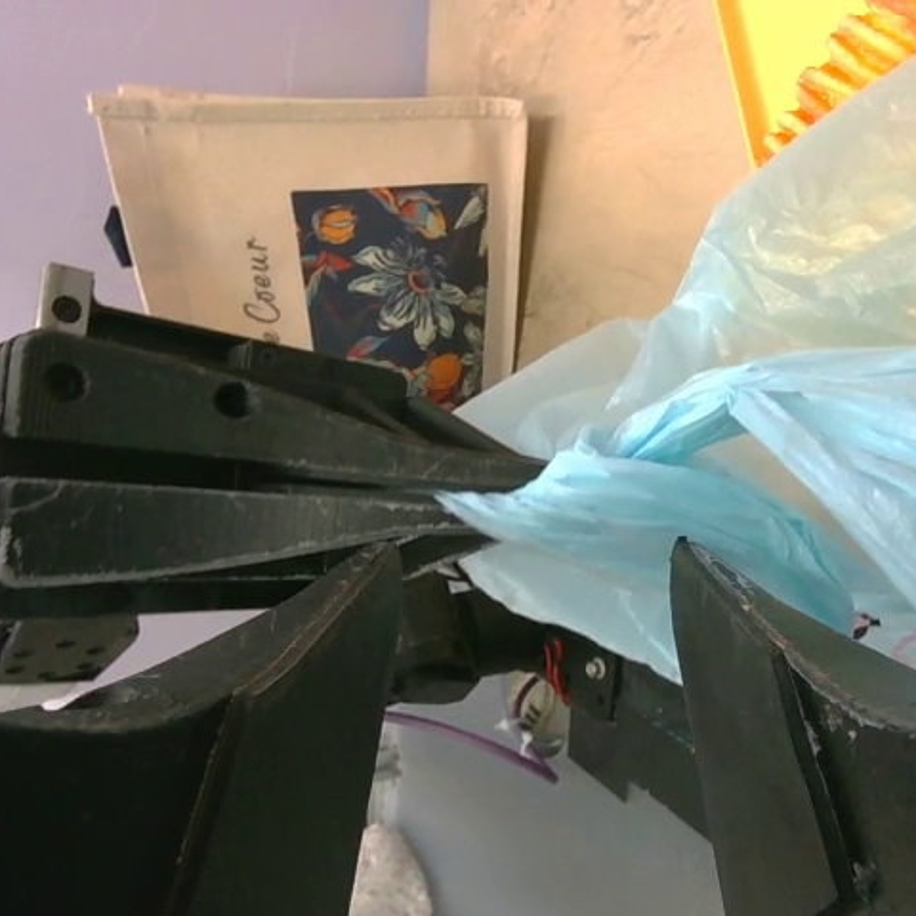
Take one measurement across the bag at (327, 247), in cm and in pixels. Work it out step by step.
Real span ≈ 25.2 cm
Opposite edges: (128, 241), (517, 254)
Span in the image = √((517 − 128)² + (254 − 241)²) = 389 px
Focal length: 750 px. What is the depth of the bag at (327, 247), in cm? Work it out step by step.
Distance = focal length × real span ÷ span in the image = 750 × 25.2 ÷ 389 = 48.6 cm
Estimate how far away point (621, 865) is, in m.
0.488
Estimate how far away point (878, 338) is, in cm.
22.5
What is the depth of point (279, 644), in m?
0.092
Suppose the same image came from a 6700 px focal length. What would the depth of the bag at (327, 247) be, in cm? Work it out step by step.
Distance = focal length × real span ÷ span in the image = 6700 × 25.2 ÷ 389 = 434.0 cm
